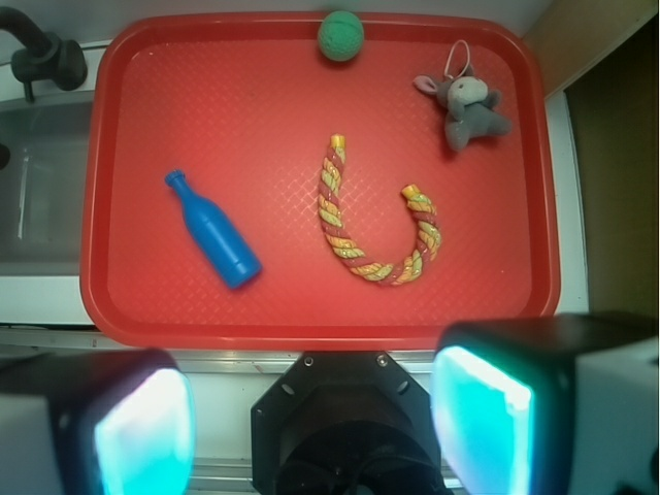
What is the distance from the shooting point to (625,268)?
26.3 centimetres

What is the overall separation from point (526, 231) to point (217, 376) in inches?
11.79

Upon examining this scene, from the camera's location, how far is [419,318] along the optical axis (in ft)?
0.944

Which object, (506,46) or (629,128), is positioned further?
(506,46)

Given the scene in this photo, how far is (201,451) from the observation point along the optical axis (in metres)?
0.277

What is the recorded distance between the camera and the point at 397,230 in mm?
294

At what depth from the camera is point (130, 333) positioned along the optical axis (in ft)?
0.893

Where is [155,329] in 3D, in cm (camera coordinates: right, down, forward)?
(-13.1, 6.4, 27.7)

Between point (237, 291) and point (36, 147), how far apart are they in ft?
0.780

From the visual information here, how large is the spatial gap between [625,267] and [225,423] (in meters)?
0.361

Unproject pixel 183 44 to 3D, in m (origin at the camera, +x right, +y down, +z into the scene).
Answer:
(-0.122, -0.194, 0.305)

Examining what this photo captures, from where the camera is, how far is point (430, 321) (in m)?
0.288

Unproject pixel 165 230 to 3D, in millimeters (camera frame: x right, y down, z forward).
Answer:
(-127, -19, 289)

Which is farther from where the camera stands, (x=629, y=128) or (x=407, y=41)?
(x=407, y=41)

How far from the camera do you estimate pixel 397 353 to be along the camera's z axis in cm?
28.5

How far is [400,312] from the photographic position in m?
0.288

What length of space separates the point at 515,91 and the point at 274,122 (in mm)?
230

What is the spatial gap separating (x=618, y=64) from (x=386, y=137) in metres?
0.206

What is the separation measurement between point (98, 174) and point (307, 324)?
0.218 m

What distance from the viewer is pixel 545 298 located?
0.284 metres
